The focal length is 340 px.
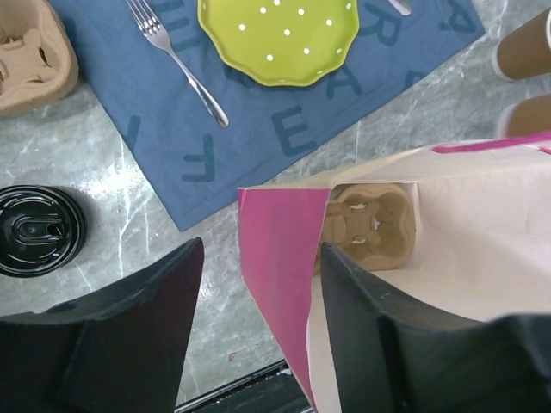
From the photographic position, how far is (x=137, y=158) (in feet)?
1.23

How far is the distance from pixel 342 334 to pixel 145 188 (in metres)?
0.34

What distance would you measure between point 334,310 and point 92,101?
1.220 feet

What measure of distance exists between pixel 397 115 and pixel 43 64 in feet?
1.37

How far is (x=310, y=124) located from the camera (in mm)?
424

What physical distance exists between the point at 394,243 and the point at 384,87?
206 millimetres

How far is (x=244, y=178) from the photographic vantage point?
0.41m

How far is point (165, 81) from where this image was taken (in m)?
0.38

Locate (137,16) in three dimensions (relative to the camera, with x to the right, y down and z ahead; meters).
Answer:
(-0.152, -0.213, 0.370)

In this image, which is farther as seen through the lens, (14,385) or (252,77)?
(252,77)

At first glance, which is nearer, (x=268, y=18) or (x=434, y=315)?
(x=434, y=315)

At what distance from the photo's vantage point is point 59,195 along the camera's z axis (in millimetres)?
335

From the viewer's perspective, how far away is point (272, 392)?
428 mm

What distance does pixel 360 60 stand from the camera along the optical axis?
436 millimetres

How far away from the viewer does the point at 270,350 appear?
0.43 m

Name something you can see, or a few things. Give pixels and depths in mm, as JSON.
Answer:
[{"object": "cup carrier", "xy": [370, 225], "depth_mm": 433}]

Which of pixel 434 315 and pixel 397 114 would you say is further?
pixel 397 114

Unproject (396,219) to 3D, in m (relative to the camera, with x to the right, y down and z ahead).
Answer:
(0.153, 0.014, 0.423)
